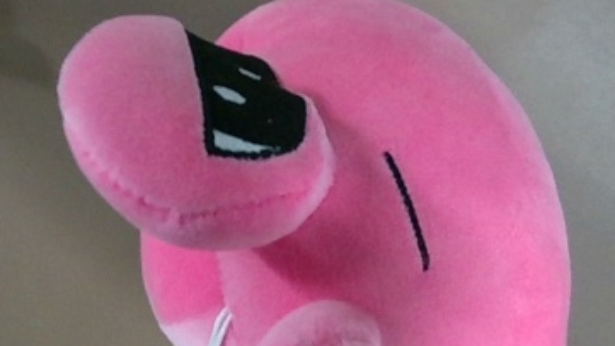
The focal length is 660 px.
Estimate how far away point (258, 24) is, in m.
0.229
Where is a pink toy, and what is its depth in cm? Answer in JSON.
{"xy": [341, 196], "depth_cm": 17.6}
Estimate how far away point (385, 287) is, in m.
0.173
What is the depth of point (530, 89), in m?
0.445
